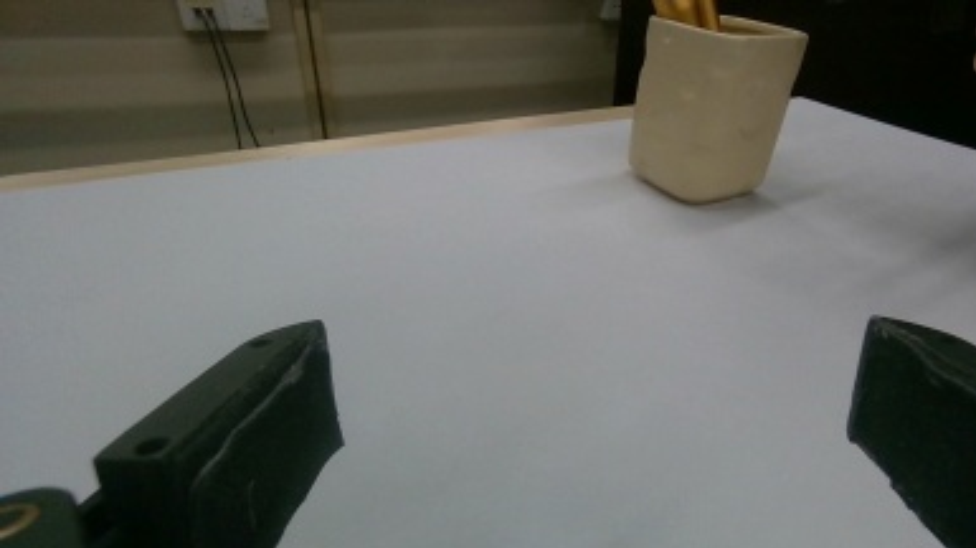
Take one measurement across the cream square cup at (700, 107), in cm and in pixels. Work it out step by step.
True size: about 9.8 cm
Endpoints: (638, 95), (782, 123)
Size in pixels = sqrt((782 - 638)^2 + (123 - 95)^2) = 147 px
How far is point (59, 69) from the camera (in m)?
1.095
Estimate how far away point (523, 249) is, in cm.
31.4
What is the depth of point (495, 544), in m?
0.166
